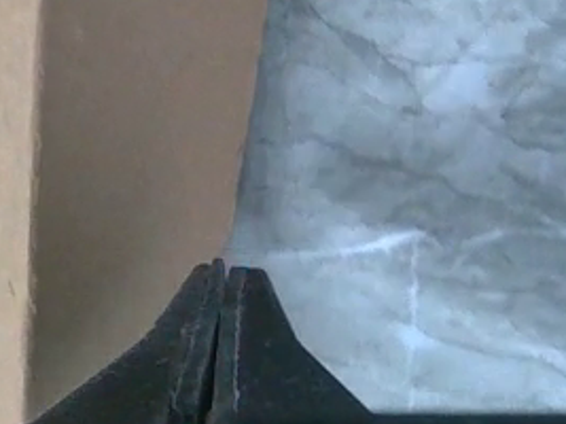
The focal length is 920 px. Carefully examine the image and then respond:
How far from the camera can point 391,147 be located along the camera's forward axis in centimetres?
17.1

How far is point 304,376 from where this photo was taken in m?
0.10

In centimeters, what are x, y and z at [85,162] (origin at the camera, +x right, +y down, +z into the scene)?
(-2.8, -0.7, 13.1)

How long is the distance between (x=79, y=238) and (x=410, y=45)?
6.9 cm

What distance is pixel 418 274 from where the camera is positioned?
17.9 centimetres

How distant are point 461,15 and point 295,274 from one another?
0.06 metres

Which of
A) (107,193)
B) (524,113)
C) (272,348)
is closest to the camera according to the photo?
(272,348)

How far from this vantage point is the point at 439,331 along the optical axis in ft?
0.60

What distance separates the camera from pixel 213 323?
4.41 inches

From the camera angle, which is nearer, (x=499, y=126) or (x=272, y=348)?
(x=272, y=348)

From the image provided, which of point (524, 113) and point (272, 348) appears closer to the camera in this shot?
point (272, 348)

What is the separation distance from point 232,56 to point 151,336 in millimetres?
68

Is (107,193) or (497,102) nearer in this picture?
(107,193)

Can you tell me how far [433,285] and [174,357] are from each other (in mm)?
89

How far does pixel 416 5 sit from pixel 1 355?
9.0 cm

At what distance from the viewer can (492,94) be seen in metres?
0.16

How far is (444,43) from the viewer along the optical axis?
16.2 cm

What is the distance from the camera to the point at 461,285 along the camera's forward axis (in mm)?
177

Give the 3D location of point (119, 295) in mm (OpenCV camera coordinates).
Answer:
(-26, 13, 147)

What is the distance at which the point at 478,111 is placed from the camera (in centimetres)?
16.5

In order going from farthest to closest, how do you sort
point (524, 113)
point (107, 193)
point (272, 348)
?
point (524, 113) → point (107, 193) → point (272, 348)

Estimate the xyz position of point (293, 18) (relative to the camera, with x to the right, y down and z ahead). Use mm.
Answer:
(2, -36, 167)
